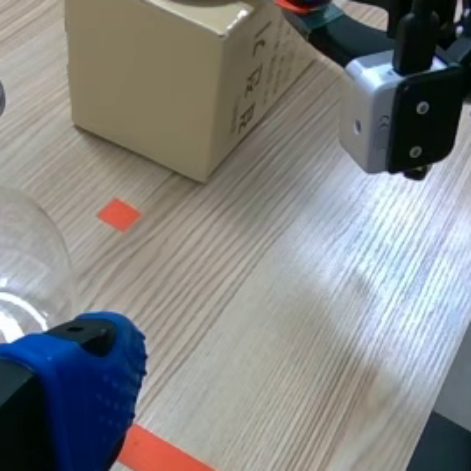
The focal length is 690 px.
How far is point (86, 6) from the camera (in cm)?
36.2
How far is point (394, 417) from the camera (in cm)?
35.0
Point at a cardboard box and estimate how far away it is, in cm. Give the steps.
Position in the image: (174, 77)
Opposite edges: (70, 83), (273, 4)
Apparent size = √((273 − 70)² + (83 − 4)²) = 218 px
Actual size ≈ 12.7 cm
Depth = focal length × actual size ÷ apparent size = 690 × 12.7 ÷ 218 = 40.2 cm
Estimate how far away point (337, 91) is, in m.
0.50
